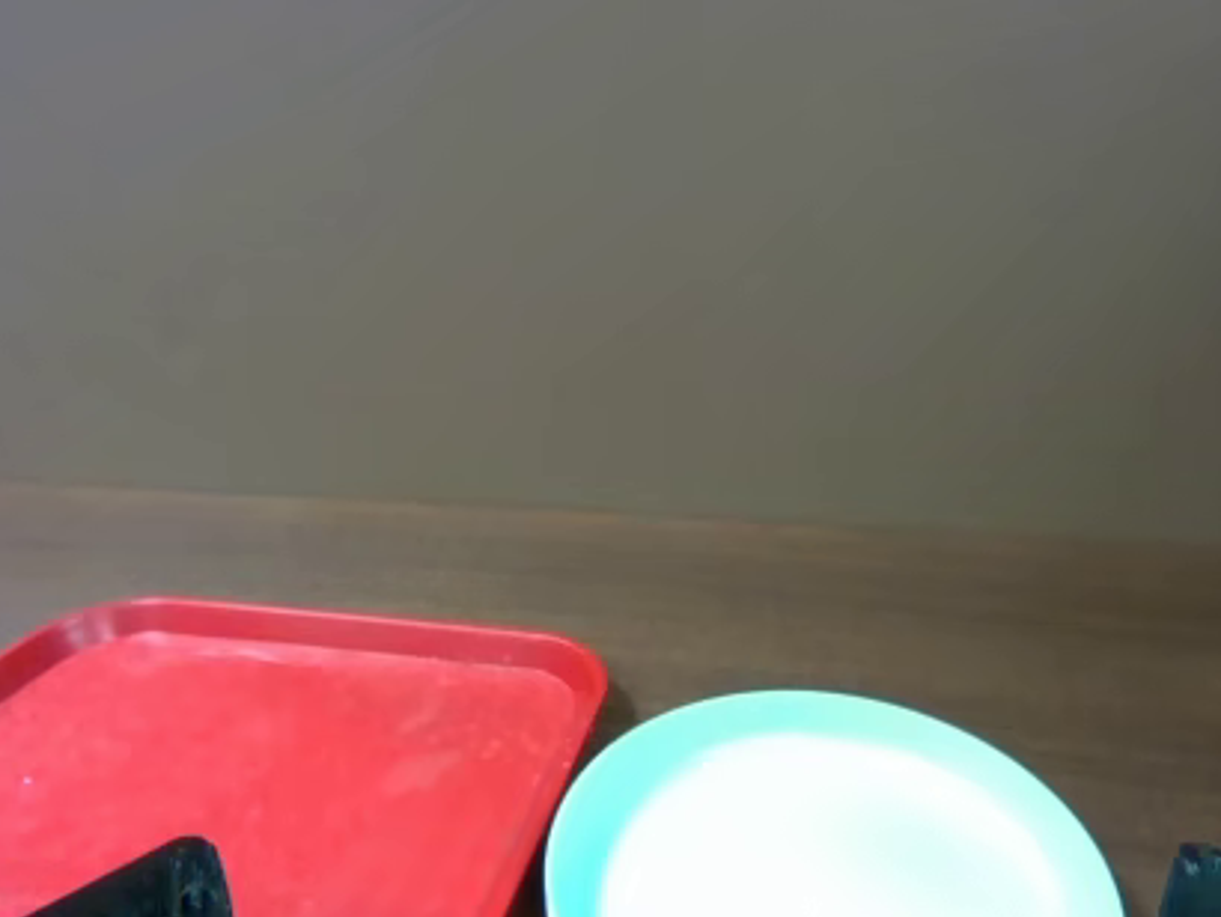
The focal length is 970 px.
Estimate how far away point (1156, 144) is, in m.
0.510
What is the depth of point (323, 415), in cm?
65.8
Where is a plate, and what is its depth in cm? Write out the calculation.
Position in the image: (832, 894)
Endpoints: (546, 882), (1112, 878)
Size in pixels = sqrt((1112 - 546)**2 + (882 - 878)**2) = 566 px
Actual size ~ 18.3 cm
Depth = focal length * actual size / size in pixels = 970 * 18.3 / 566 = 31.4 cm
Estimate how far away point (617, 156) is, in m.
0.555
